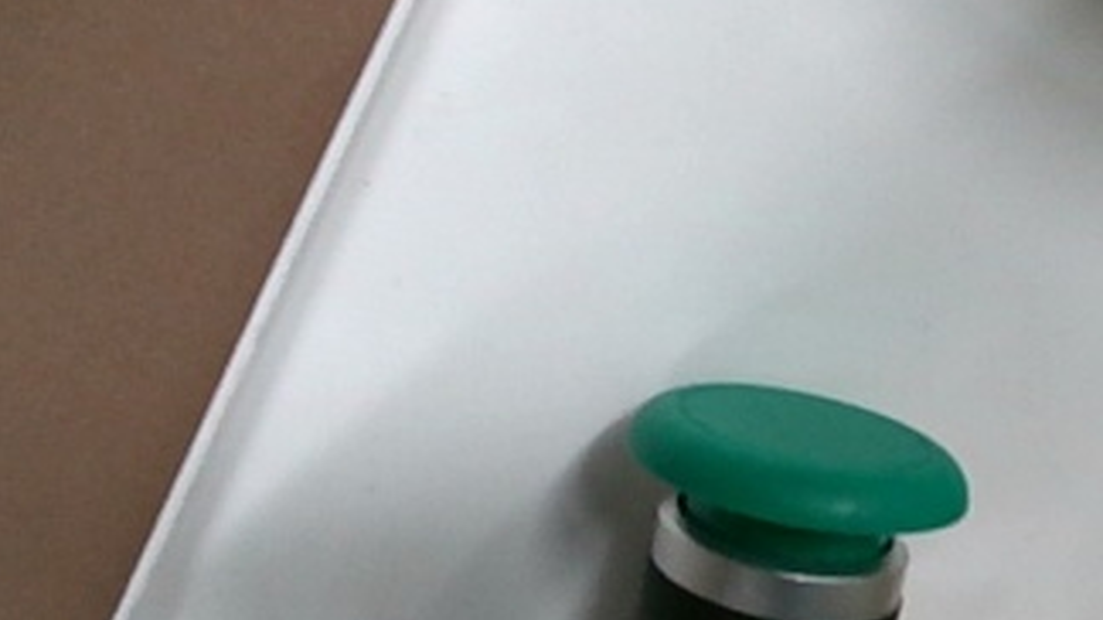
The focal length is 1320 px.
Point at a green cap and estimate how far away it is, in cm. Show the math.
Pixel: (801, 482)
Endpoints: (633, 449), (961, 515)
Size in the image = √((961 - 633)² + (515 - 449)²) = 335 px
Physical size ≈ 3.5 cm
Distance from the camera = focal length · physical size / size in the image = 1320 · 3.5 / 335 = 13.8 cm
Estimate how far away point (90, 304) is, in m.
0.222
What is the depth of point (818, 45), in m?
0.157
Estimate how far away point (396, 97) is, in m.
0.143
